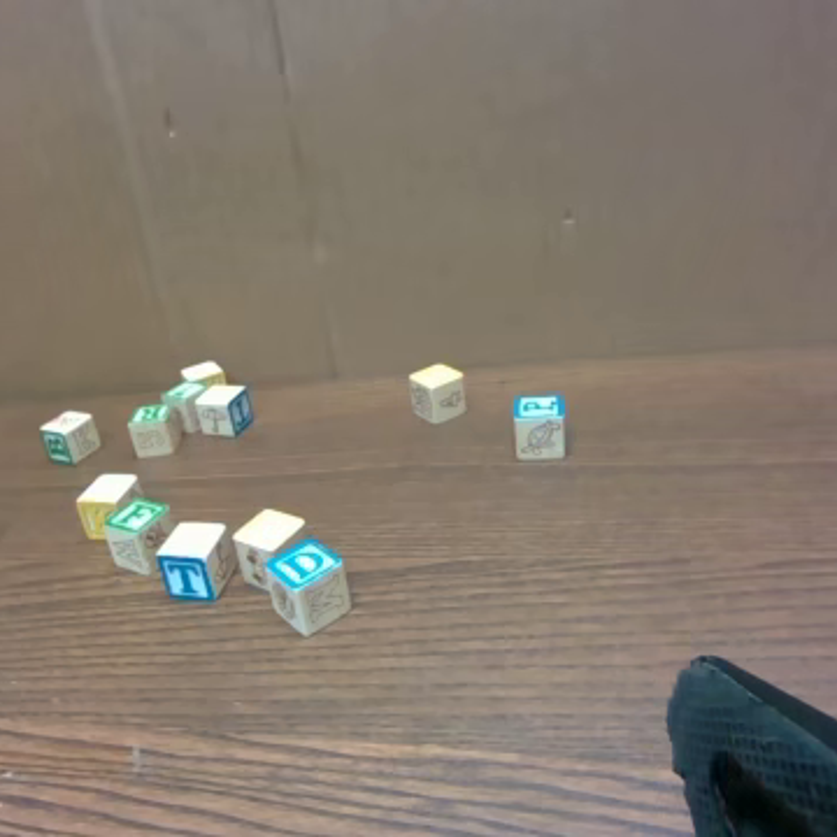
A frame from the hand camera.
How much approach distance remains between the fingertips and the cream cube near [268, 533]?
27.0 centimetres
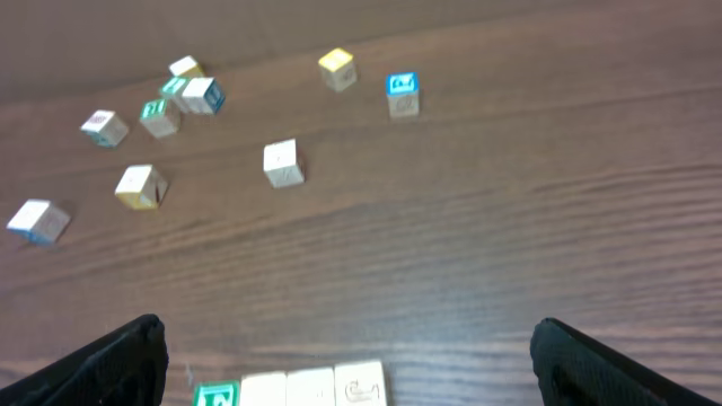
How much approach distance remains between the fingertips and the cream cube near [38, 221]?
23.7 centimetres
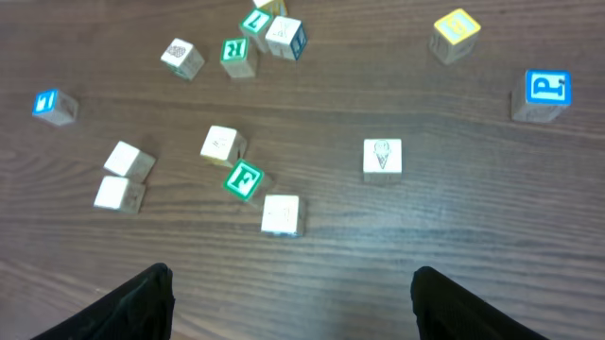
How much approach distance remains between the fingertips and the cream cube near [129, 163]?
20.9 centimetres
